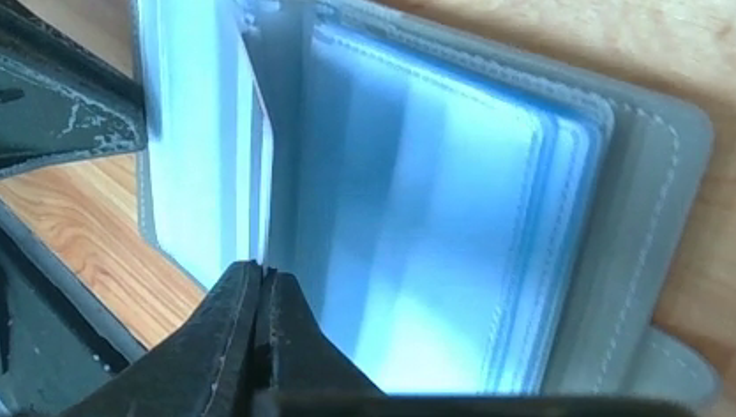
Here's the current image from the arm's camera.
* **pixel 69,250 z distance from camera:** 0.30 meters
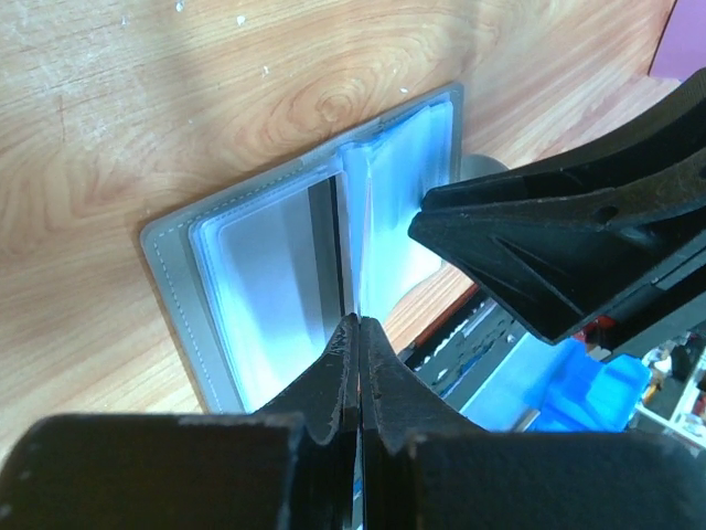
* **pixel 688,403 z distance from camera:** 4.04 meters
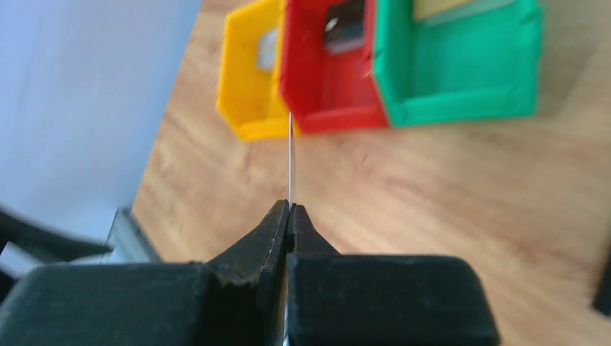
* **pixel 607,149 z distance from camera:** 0.24 meters
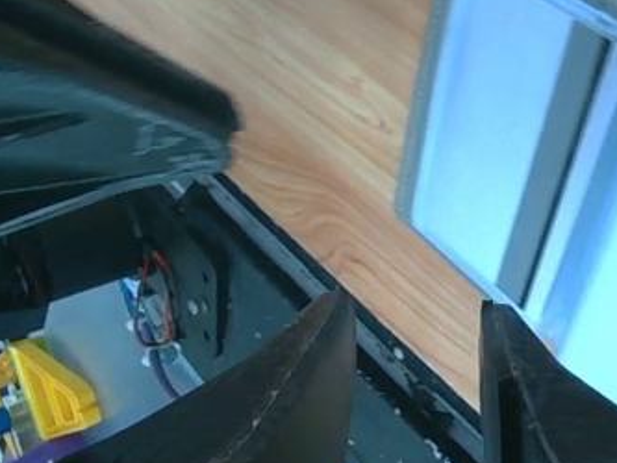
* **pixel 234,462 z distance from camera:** 0.08 meters
